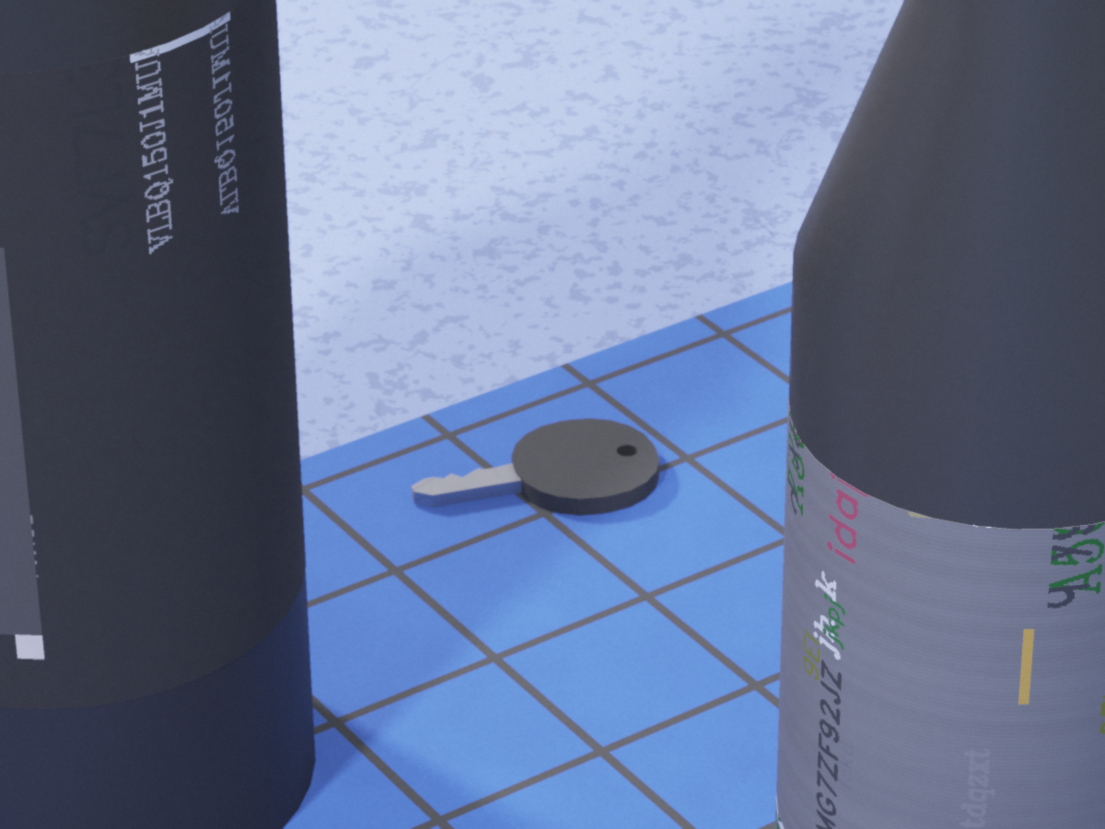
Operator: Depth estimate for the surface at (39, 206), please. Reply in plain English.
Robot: Close to 53.9 centimeters.
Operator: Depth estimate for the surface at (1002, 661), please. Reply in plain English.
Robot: Close to 50.3 centimeters.
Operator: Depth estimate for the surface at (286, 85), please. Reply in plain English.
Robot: Close to 85.2 centimeters.
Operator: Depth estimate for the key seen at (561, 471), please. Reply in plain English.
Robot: Close to 70.8 centimeters.
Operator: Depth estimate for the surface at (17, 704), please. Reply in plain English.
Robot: Close to 58.6 centimeters.
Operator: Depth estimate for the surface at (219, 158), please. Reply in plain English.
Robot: Close to 55.2 centimeters.
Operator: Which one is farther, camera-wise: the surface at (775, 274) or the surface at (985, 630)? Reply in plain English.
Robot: The surface at (775, 274).
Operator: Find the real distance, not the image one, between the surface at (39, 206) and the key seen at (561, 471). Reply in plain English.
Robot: Close to 18.9 centimeters.
